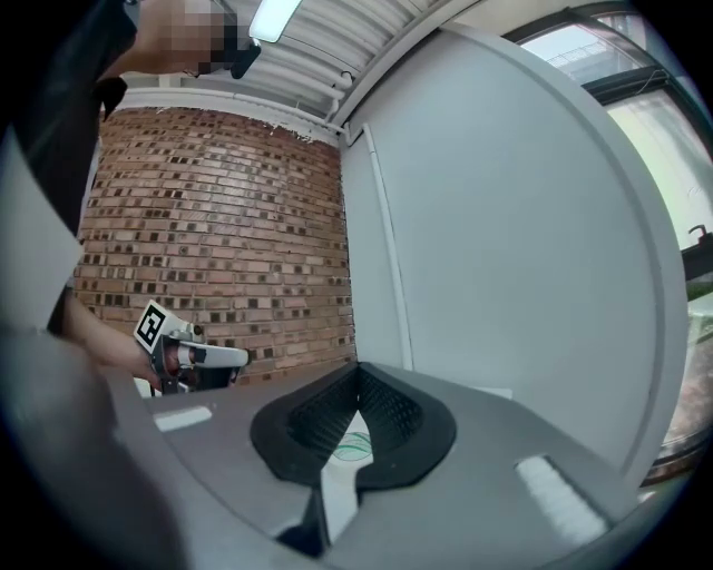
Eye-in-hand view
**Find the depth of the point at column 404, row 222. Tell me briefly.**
Approximately 734 millimetres.

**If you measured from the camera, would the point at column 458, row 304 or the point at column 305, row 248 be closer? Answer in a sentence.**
It's the point at column 458, row 304.

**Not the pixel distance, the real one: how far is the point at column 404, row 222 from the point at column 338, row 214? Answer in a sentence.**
I get 572 millimetres.

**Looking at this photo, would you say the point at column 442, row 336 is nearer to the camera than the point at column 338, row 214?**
yes

